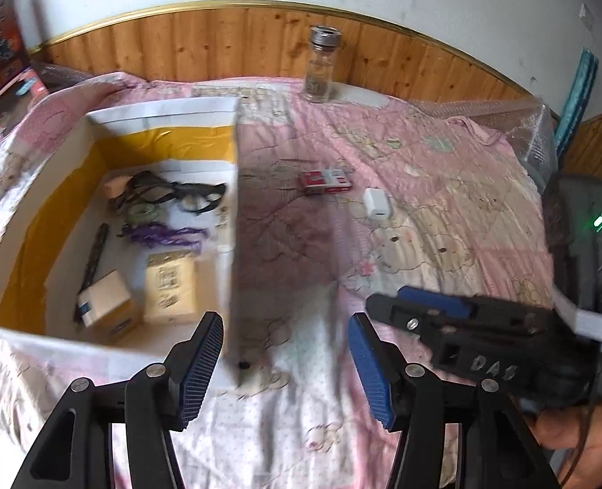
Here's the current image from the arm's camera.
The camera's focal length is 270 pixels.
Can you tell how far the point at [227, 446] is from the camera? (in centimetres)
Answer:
18.0 cm
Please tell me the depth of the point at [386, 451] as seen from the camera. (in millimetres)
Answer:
193 mm
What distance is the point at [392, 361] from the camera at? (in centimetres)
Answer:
8.3 cm
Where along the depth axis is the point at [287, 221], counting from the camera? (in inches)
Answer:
13.5 in
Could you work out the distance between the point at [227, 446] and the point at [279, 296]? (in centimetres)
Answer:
16.1 cm
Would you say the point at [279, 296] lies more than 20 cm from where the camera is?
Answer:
yep
